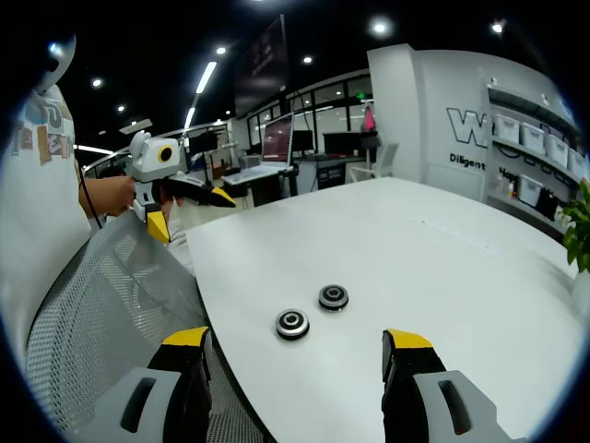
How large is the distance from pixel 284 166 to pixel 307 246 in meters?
0.459

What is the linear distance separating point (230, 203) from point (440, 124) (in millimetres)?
2447

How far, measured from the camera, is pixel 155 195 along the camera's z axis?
0.779 ft

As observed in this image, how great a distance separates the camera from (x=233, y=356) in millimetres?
201

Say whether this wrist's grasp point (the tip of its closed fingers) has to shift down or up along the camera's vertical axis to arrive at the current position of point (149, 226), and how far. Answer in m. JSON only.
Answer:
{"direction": "up", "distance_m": 0.072}

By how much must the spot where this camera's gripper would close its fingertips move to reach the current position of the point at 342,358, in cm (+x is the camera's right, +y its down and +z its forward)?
(4.9, 8.3, 6.6)

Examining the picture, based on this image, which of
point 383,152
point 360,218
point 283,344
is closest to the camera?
point 283,344

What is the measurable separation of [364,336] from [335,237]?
0.899 ft

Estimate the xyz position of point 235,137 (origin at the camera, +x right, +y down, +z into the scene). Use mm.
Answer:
(-1587, -2523, 4413)

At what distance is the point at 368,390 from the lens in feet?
0.485

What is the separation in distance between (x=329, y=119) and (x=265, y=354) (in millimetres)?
3911

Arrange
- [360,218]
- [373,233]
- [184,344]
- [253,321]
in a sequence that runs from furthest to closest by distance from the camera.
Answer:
[360,218] → [373,233] → [253,321] → [184,344]

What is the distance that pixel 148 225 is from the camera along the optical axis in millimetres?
191

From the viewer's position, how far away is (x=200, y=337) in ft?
0.393

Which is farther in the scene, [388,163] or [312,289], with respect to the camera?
[388,163]

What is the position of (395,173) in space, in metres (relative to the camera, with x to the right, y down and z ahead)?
(1.129, -0.696, 1.952)

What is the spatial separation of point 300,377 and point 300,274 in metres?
0.193

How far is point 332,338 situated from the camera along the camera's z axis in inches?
8.70

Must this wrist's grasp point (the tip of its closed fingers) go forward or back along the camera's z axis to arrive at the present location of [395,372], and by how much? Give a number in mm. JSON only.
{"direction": "back", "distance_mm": 40}

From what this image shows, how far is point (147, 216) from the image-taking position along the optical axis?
0.624 ft

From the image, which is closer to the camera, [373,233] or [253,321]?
[253,321]

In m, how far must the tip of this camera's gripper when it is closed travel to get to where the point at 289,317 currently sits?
0.121

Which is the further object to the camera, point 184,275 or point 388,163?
point 388,163

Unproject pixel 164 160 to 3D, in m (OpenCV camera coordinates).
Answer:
(-0.192, -0.109, 0.221)

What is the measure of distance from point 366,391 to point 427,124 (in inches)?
98.35

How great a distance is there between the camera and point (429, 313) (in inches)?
8.85

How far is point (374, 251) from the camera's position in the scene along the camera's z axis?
39.0 centimetres
